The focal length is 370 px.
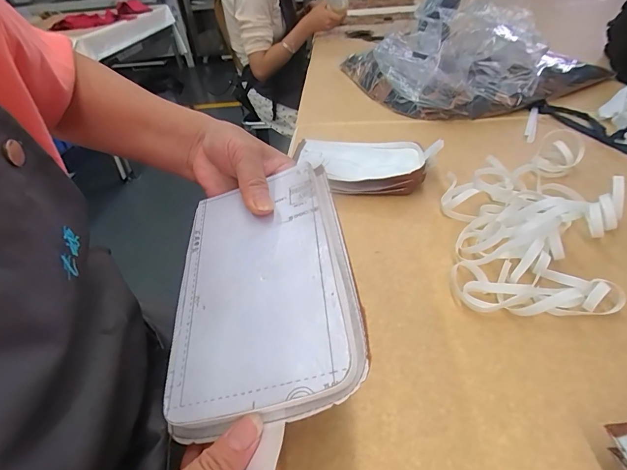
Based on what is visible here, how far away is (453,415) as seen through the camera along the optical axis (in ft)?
0.88

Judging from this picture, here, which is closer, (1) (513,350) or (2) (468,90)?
(1) (513,350)

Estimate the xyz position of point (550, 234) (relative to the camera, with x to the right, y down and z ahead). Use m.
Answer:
(0.222, 0.000, 0.349)

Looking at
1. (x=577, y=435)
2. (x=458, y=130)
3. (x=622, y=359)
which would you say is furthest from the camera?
(x=458, y=130)

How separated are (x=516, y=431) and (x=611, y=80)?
0.79 meters

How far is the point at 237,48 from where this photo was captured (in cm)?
134.2

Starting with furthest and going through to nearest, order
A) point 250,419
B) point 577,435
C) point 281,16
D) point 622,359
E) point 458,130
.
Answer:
point 281,16
point 458,130
point 622,359
point 577,435
point 250,419

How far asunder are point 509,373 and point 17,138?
0.37 meters

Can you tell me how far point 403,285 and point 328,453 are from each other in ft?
0.57

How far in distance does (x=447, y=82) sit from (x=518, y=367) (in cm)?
60.8

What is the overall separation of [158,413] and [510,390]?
0.29 metres

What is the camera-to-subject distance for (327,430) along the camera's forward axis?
0.26 meters

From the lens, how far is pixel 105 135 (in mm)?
358

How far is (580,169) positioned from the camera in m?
0.52

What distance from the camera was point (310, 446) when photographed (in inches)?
10.07

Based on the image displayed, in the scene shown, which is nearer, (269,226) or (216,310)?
(216,310)

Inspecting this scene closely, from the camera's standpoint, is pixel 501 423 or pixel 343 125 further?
pixel 343 125

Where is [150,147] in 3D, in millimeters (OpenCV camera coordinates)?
(-151, -81, 349)

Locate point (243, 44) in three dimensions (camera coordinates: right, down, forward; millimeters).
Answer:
(-238, -647, 1286)

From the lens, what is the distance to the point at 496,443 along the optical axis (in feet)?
0.82

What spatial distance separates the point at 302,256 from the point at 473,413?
6.68 inches

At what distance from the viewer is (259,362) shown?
0.22 meters

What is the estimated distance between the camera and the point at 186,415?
0.703 feet
